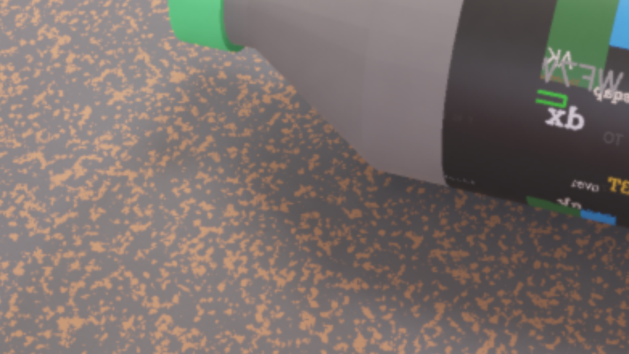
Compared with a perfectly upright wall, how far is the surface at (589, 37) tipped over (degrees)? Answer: 57°
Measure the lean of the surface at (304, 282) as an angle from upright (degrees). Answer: 90°
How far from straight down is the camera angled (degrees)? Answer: 37°
